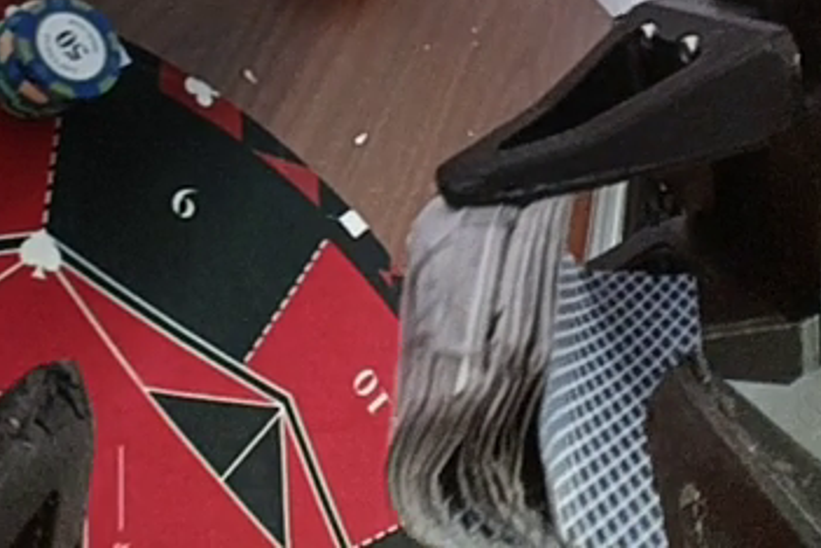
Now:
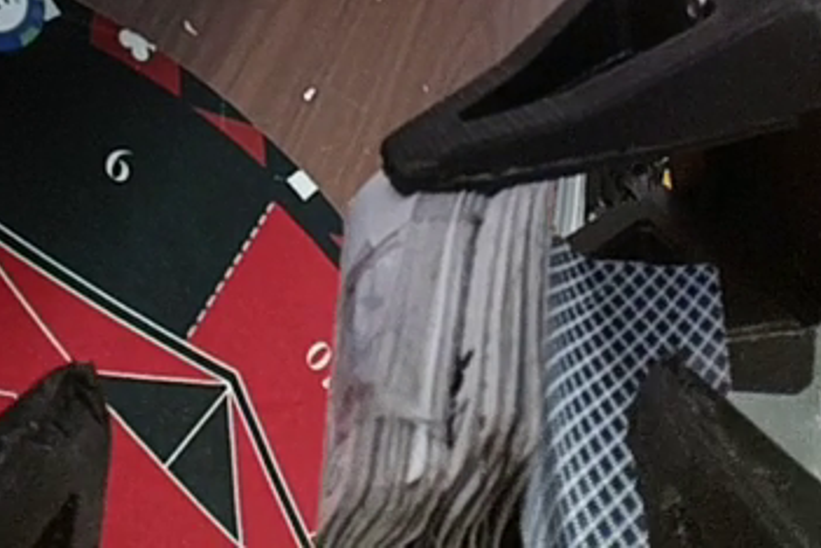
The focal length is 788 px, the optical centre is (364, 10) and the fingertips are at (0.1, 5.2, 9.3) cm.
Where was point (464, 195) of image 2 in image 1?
[502, 207]
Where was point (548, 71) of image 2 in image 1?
[572, 110]
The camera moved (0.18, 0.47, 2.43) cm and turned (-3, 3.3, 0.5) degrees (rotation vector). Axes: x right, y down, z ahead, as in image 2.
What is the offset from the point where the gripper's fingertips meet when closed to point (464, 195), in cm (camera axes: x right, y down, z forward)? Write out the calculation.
Same point in image 1: (502, 207)
Lens distortion: too large to triangulate
Depth by eye ≈ 12.5 cm
Right of the camera = (x − centre x) × depth ÷ focal length = (464 − 364) × 12.5 ÷ 788 = 1.6 cm
Down from the camera = (y − centre y) × depth ÷ focal length = (195 − 10) × 12.5 ÷ 788 = 2.9 cm
Offset = (right, down, depth) − fingertips = (1.6, 2.9, 12.5) − (0.1, 5.2, 9.3) = (1.5, -2.3, 3.2) cm
Between the fingers? no
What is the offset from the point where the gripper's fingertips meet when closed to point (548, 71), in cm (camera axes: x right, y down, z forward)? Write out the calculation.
Same point in image 1: (572, 110)
Lens distortion: too large to triangulate
Depth by eye ≈ 14.8 cm
Right of the camera = (x − centre x) × depth ÷ focal length = (548 − 364) × 14.8 ÷ 788 = 3.5 cm
Down from the camera = (y − centre y) × depth ÷ focal length = (71 − 10) × 14.8 ÷ 788 = 1.1 cm
Offset = (right, down, depth) − fingertips = (3.5, 1.1, 14.8) − (0.1, 5.2, 9.3) = (3.4, -4.1, 5.5) cm
Between the fingers? no
